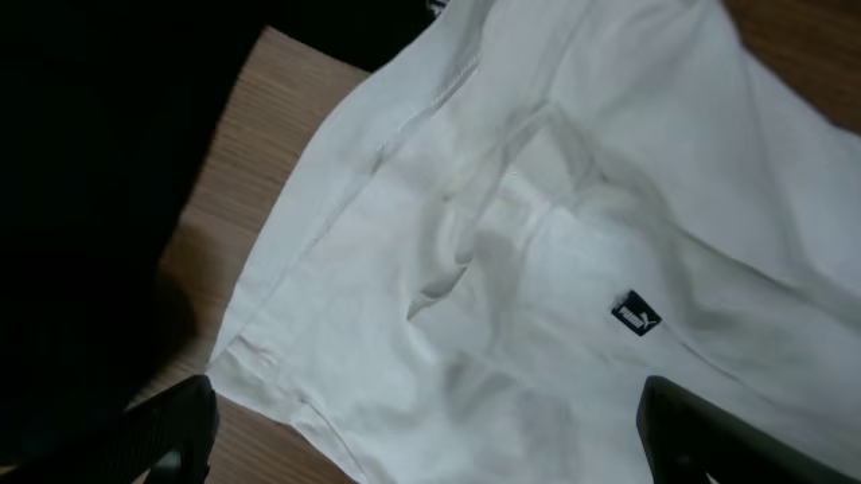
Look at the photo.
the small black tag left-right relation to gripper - Right.
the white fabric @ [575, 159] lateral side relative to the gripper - Right.
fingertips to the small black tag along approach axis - 8.8 cm.
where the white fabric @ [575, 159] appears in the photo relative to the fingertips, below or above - Above.
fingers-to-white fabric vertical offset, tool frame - Up by 2.5 cm.
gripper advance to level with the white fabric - 10.2 cm.
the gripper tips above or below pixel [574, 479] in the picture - Above.
